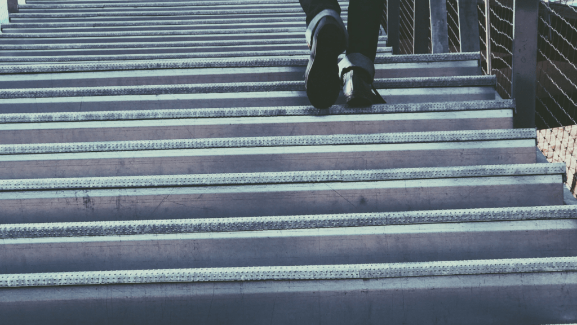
how far between the black leather shoe at [324, 58] and the trouser cuff at [357, 64]
Give it in feet. Return JSON. Answer: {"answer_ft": 0.5}
Let me check the distance from point [134, 236] to point [27, 164]. Give it in feet. Return JSON. Answer: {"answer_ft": 1.6}
how far apart point [194, 117] and point [71, 74]
Give it in feet. Return JSON. Answer: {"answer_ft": 2.2}
From the camera's point of view, is point [134, 236] or point [194, 117] farther away? Return JSON. Answer: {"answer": "point [194, 117]"}
Range to the trouser cuff at [357, 64]? Give it in feet. Return JSON. Answer: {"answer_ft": 7.3}
Could you figure out which of the black leather shoe at [324, 58] and point [71, 74] is farther away? Return JSON. Answer: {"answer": "point [71, 74]"}
What's the depth to point [27, 164]? Give it in feet. Return JSON. Answer: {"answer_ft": 6.9}
